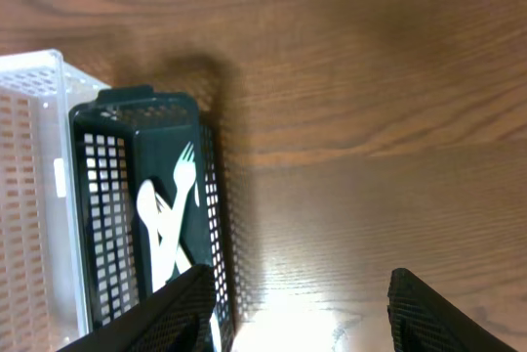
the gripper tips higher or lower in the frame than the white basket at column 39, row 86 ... lower
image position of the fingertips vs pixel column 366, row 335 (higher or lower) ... higher
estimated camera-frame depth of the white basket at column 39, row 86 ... 35 cm
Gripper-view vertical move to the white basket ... up
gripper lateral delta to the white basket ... left: 29 cm
